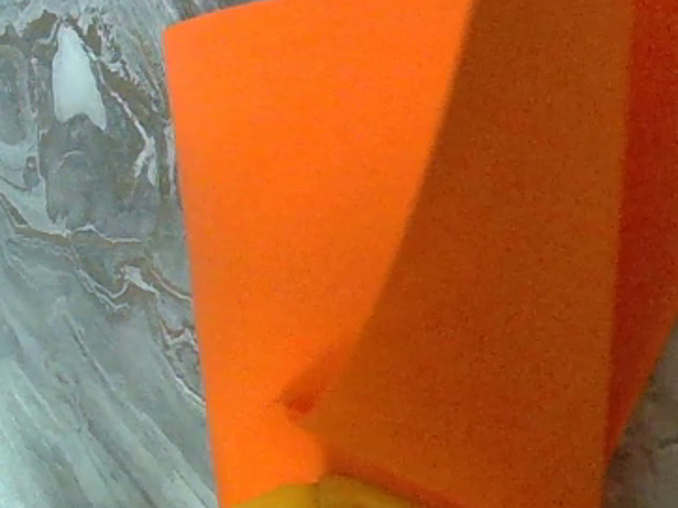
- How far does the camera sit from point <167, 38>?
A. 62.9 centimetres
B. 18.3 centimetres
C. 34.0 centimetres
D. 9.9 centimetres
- D.
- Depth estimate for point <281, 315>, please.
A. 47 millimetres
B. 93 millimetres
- B.
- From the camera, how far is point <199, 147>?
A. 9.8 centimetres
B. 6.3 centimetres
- A.
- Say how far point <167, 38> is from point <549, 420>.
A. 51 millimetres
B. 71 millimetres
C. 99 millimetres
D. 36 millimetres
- B.
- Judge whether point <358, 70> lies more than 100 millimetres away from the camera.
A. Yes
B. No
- B.
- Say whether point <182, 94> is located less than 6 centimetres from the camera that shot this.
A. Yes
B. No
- B.
